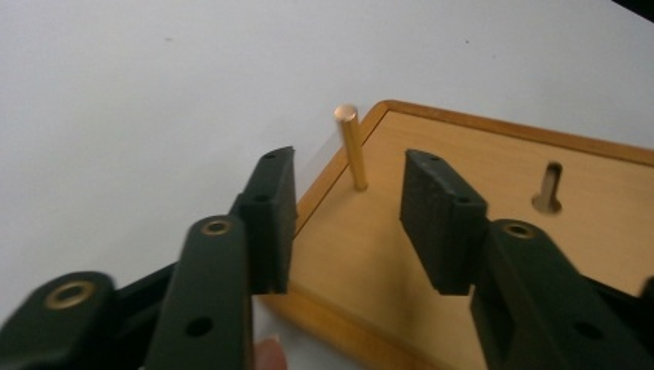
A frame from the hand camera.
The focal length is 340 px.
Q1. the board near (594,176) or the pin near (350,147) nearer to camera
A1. pin

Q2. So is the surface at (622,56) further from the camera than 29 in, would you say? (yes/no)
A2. No

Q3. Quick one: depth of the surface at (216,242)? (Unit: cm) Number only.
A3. 7.0

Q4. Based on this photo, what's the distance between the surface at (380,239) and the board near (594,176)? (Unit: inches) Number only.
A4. 4.3

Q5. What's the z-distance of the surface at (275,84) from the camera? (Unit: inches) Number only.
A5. 7.8

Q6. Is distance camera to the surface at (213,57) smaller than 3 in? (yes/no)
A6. No

